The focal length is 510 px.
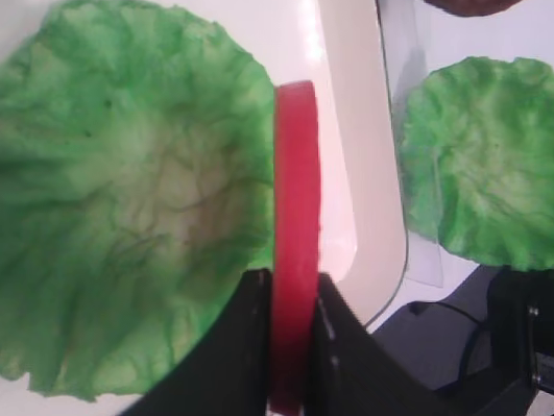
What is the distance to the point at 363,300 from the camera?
0.257m

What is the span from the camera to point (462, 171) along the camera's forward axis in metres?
0.277

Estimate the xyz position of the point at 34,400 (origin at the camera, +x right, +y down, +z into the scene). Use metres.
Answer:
(-0.075, 0.059, 0.164)

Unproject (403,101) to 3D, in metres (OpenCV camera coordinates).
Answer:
(0.065, -0.055, 0.260)

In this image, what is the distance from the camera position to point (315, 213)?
3.55 inches

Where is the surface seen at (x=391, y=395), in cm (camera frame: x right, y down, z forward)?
(1.6, 2.5, 7.2)

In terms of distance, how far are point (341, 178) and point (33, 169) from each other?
154mm

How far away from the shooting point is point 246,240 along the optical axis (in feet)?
0.609

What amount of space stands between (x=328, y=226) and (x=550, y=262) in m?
0.121

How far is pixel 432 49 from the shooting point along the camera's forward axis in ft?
0.957

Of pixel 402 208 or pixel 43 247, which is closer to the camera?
pixel 43 247

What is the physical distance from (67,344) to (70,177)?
0.151 feet

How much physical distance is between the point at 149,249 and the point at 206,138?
0.130 ft

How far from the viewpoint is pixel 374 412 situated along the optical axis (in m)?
0.067

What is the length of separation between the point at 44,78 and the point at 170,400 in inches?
3.65

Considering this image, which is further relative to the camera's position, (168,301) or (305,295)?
(168,301)

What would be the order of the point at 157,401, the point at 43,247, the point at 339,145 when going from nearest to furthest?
the point at 157,401
the point at 43,247
the point at 339,145

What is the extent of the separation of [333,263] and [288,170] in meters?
0.177

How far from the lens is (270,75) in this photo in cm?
20.5

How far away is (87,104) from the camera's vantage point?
13.8 cm

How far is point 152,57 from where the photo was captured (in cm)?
14.8

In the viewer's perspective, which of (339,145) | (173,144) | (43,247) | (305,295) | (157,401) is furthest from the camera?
(339,145)

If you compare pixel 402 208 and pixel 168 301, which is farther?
pixel 402 208
